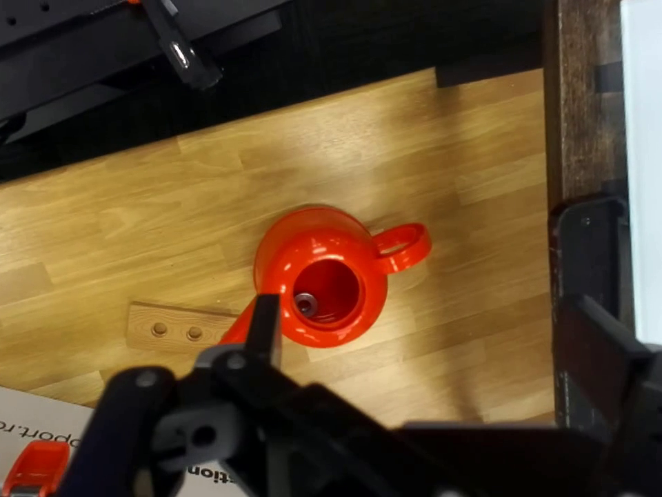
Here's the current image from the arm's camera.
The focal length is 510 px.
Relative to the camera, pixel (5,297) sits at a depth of 42.1 cm.
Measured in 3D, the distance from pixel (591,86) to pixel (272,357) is 20.8 cm.
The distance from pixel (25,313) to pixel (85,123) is 72.6 cm.
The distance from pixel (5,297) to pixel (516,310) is 45.7 cm.
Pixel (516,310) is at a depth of 49.0 cm.
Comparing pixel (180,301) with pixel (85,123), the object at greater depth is pixel (85,123).
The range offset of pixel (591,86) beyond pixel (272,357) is 11.5 cm.
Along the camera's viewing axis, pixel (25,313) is 42.7 cm out.
